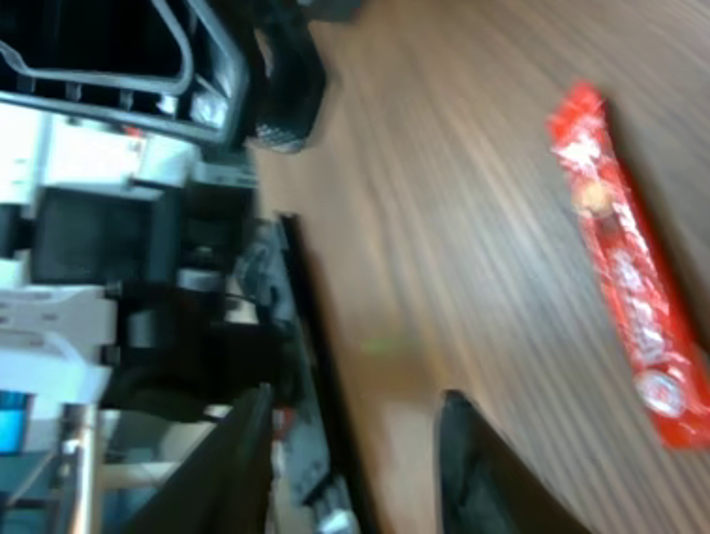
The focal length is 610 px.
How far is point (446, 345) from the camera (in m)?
0.354
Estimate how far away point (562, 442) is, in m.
0.270
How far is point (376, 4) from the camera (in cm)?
49.6
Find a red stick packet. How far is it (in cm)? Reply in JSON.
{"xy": [692, 414], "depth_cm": 20.9}
